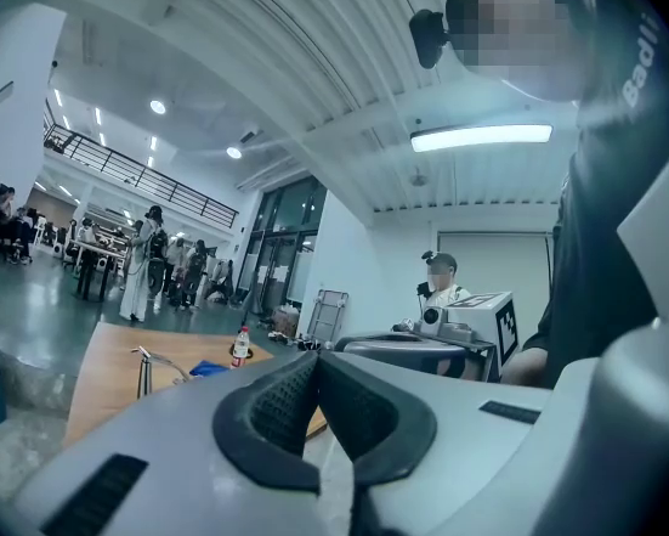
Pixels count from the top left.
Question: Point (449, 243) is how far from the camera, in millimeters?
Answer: Around 2697 millimeters

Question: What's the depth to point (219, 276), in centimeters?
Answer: Around 491.5 centimeters

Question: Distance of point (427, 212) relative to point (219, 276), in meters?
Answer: Around 5.567 meters

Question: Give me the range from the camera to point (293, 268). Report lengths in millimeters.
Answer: Around 4320 millimeters

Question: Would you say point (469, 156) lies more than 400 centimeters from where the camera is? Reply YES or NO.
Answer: NO

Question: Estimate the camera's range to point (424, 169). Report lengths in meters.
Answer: Around 1.990 meters

